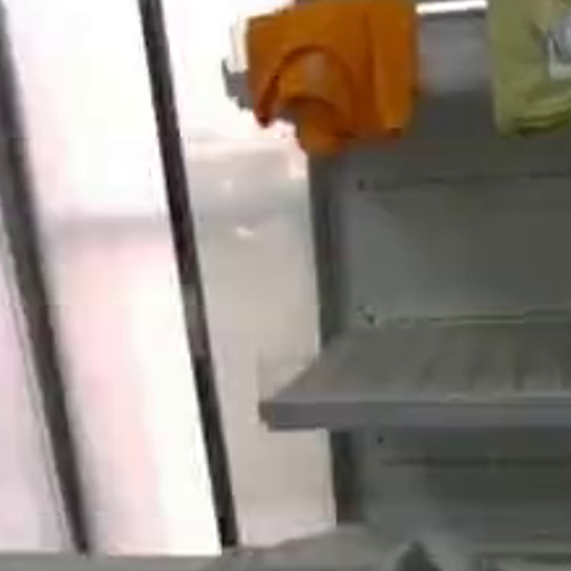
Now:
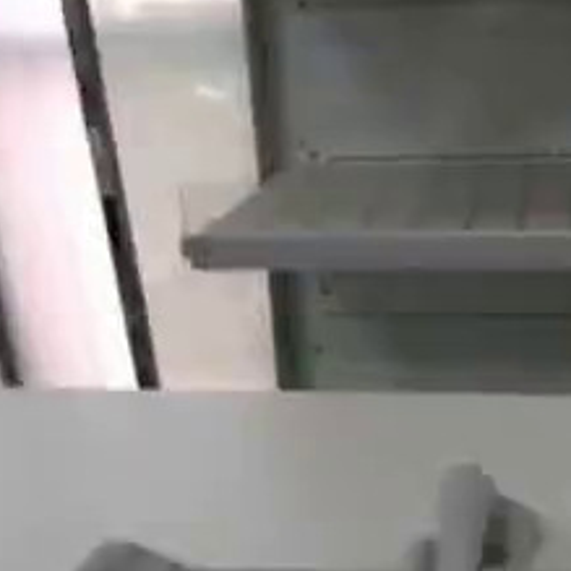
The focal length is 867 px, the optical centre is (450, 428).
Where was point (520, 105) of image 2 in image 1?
[560, 269]
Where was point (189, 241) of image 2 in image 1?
[263, 404]
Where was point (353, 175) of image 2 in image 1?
[409, 337]
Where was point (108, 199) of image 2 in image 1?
[197, 360]
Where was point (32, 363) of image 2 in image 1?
[99, 509]
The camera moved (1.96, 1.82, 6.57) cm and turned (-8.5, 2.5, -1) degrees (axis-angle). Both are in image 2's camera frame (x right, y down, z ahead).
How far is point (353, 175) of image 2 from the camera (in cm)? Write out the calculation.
In image 1: (409, 337)
Lens distortion: small
Without the rotation = (409, 337) rotated by (8.5, -2.5, 1) degrees = (372, 202)
Parallax in y = 202 - 175 = 27 px
Pixels from centre = 202 - 428 = -226 px
Depth = (focal length × move down - pixels from centre × move ahead) / parallax = (867 × 1.82 - (-226) × 6.57) / 27 = (1577.94 - (-1484.82)) / 27 = 3062.76 / 27 = 113.4 cm
